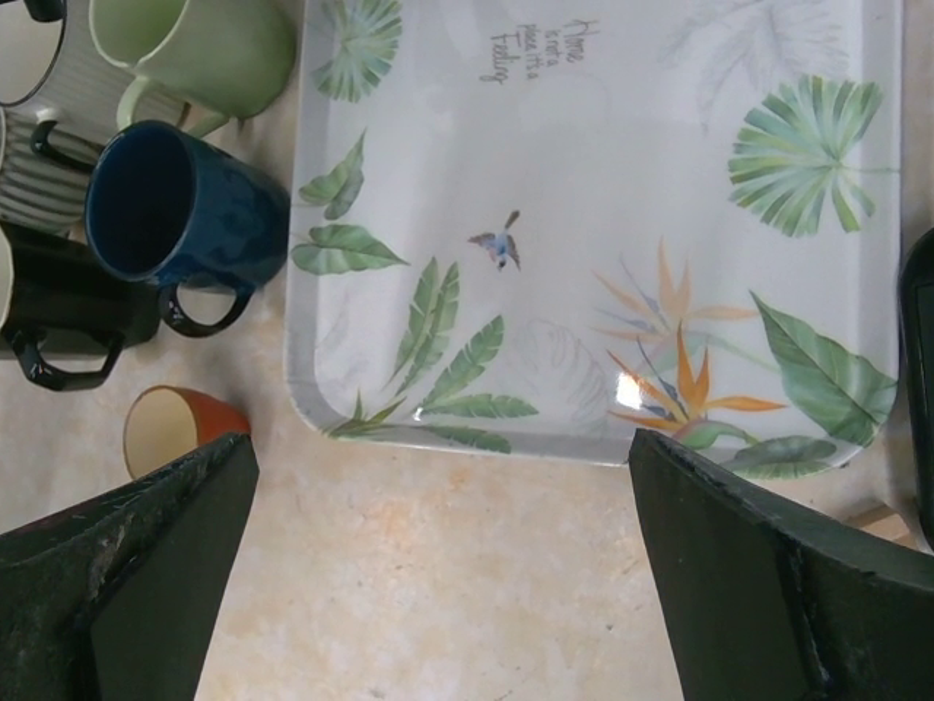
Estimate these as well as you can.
Operator: If the box drawn around the white mug at (x=43, y=72) is expanded until it covers the green mug at (x=206, y=50) too, which vertical edge of the box stays where it was, the left or right one?
Robot: left
Operator: If a horizontal line sweeps up the photo from its bottom edge, which would it touch first, the orange mug at (x=177, y=416) or the white mug at (x=43, y=72)?
Robot: the orange mug
Operator: Which direction, left or right, in the image should the white mug at (x=43, y=72) be carried to place it onto the navy mug at (x=210, y=212)?
Robot: right
